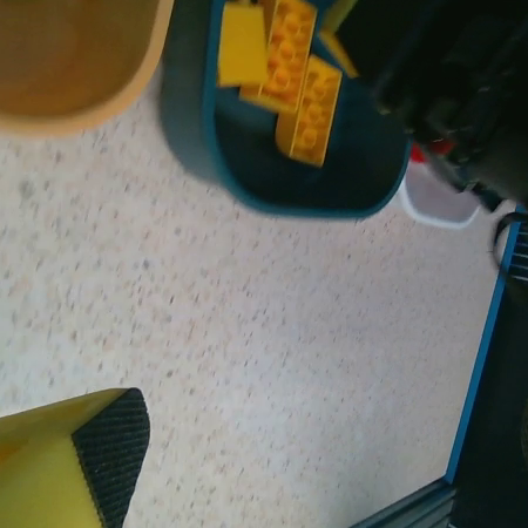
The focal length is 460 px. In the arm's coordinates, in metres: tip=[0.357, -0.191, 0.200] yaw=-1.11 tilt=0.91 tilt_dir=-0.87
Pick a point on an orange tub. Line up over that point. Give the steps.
Orange tub: pixel (51, 65)
Spot straight below the gripper: (17, 249)
Gap right in the picture ~ 0.023 m
Gap up in the picture ~ 0.080 m
Picture right, in the arm's axes = (cos(yaw), sin(yaw)) = (cos(-1.11), sin(-1.11)) = (0.445, -0.896)
Picture up, in the arm's axes = (-sin(yaw), cos(yaw)) = (0.896, 0.445)
Move = gap right * picture right + gap up * picture up = 0.023 * (0.445, -0.896) + 0.080 * (0.896, 0.445) = (0.082, 0.015) m
Goal = tip + move = (0.357, -0.191) + (0.082, 0.015) = (0.439, -0.176) m
Distance to move = sqrt(0.082**2 + 0.015**2) = 0.083 m
Lined up already (within 0.02 m)? 0.083 >= 0.02, so no
